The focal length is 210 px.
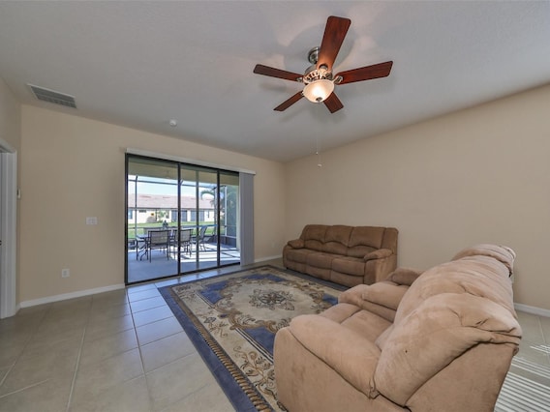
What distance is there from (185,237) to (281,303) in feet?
10.6

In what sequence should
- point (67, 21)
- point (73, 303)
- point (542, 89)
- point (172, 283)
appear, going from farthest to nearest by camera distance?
1. point (172, 283)
2. point (73, 303)
3. point (542, 89)
4. point (67, 21)

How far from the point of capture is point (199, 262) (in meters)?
5.14

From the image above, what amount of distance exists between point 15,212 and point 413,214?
5654mm

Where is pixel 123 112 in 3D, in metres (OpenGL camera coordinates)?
(-2.21, 1.37, -3.19)

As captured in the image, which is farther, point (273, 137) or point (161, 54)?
point (273, 137)

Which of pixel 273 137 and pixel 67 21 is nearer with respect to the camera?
pixel 67 21

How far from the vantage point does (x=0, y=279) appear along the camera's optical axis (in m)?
2.62

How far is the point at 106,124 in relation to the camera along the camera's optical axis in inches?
140

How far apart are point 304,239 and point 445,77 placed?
12.1ft

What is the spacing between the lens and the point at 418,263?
11.6 ft

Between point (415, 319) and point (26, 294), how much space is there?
4459 mm

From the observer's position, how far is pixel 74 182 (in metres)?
3.30

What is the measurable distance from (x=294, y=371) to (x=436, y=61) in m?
2.90

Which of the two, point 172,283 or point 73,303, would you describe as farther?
point 172,283

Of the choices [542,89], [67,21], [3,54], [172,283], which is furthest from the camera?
[172,283]

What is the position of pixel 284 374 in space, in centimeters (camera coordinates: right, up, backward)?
(6, -99, -126)

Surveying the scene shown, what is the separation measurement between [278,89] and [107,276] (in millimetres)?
3858

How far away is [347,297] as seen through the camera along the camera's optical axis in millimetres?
1976

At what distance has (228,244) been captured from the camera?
5744 millimetres

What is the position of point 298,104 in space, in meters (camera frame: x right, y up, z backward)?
(0.33, 1.40, -2.97)

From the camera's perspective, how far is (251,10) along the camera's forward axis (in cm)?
159

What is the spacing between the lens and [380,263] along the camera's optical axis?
3.40 meters
